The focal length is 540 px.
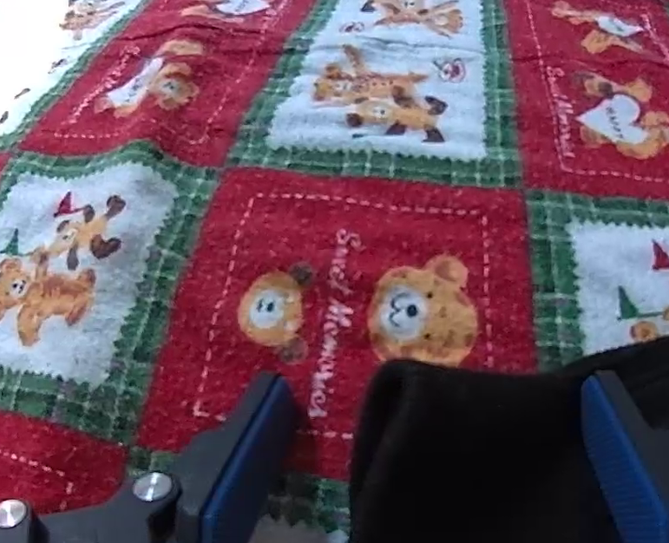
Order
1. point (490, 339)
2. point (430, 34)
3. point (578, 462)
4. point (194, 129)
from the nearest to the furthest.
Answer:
point (578, 462) < point (490, 339) < point (194, 129) < point (430, 34)

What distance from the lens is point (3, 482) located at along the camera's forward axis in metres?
0.11

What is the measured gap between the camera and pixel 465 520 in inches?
3.79

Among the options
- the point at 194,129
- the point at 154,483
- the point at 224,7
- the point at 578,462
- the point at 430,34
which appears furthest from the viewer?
the point at 224,7

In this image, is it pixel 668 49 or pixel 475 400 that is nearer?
pixel 475 400

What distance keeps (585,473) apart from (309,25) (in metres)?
0.21

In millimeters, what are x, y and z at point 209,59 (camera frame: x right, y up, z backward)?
(-56, 88, -210)

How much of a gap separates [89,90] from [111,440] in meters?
0.16

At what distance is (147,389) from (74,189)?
0.08m

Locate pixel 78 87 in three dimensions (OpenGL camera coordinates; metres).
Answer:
(-0.118, 0.079, -0.209)

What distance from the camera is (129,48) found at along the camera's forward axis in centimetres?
22.4

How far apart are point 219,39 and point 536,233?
165 mm

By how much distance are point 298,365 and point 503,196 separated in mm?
78

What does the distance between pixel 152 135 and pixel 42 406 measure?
0.10 meters

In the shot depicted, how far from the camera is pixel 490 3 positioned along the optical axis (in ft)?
0.74

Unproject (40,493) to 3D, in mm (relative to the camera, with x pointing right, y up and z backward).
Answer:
(-75, -54, -108)

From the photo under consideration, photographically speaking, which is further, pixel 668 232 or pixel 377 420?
pixel 668 232

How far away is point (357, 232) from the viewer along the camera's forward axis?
148 millimetres

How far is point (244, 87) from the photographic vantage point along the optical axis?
0.646ft

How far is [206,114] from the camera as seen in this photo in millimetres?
186

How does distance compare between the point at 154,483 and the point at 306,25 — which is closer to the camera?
the point at 154,483

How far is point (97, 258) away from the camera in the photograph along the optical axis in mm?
148

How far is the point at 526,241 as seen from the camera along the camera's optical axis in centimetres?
14.1
